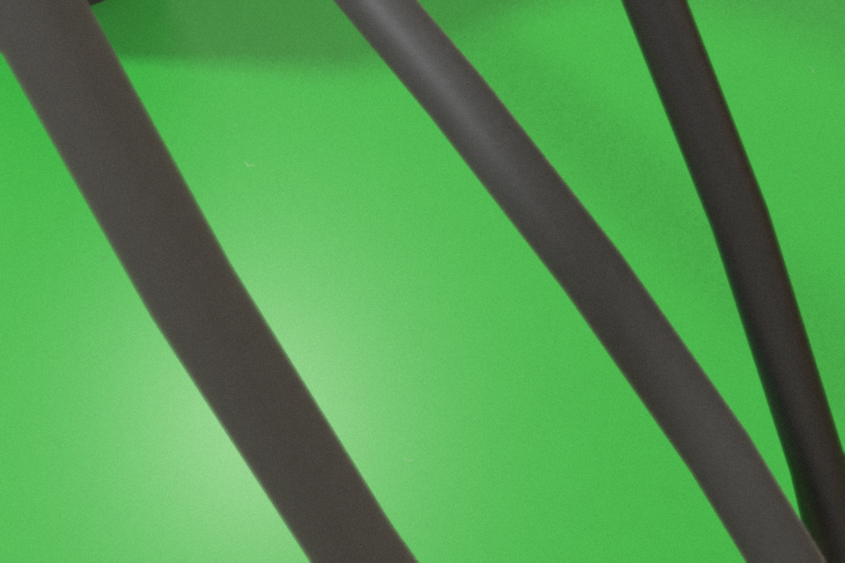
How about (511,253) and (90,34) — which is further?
(511,253)

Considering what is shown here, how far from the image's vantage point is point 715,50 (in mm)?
629

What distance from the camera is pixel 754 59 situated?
62.6cm

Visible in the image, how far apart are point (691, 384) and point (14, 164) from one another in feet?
1.32

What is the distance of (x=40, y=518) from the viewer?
1.730 ft

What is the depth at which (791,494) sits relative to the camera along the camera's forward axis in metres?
0.53

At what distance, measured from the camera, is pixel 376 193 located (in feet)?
1.95

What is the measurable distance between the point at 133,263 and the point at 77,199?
403 millimetres

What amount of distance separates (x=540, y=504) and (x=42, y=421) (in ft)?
0.46

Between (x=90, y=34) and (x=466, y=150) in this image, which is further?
(x=466, y=150)

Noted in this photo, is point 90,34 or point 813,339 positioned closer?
point 90,34

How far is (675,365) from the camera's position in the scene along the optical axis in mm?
236

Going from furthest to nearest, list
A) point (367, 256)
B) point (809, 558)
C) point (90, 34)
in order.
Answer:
point (367, 256) > point (809, 558) > point (90, 34)

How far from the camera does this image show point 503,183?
0.793 feet

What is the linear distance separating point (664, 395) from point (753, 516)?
1.8 centimetres

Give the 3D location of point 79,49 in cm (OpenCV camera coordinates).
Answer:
(-3.4, -2.3, 19.2)

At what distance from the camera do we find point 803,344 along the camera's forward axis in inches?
9.38

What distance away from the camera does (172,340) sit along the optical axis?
203mm

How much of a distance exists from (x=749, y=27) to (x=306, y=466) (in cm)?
45.4

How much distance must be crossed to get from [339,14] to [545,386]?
0.16 meters

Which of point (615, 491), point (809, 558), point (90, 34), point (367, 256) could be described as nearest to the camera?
point (90, 34)

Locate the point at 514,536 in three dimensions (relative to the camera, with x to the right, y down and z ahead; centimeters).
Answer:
(2.5, 6.8, 52.3)

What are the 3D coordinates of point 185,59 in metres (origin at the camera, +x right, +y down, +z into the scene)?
(-0.076, -0.072, 0.629)
